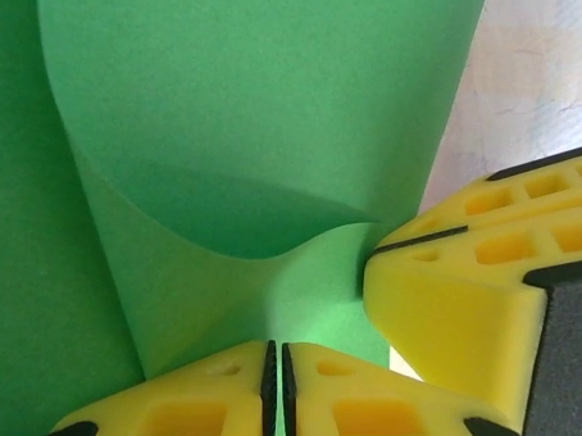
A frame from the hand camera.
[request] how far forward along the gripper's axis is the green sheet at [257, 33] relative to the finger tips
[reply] It's 0.007 m.
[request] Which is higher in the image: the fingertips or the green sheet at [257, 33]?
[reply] The green sheet at [257, 33] is higher in the image.
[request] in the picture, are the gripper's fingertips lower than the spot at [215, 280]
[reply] Yes.
